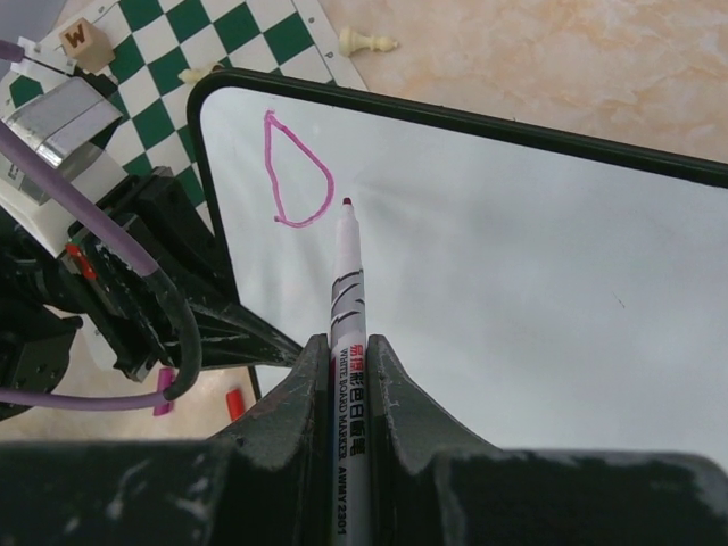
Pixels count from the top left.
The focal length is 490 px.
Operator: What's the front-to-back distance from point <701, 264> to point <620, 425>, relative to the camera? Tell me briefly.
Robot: 7.5 cm, approximately.
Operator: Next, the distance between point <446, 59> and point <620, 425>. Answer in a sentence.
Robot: My estimate is 30.3 cm.
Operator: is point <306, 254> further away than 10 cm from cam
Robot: Yes
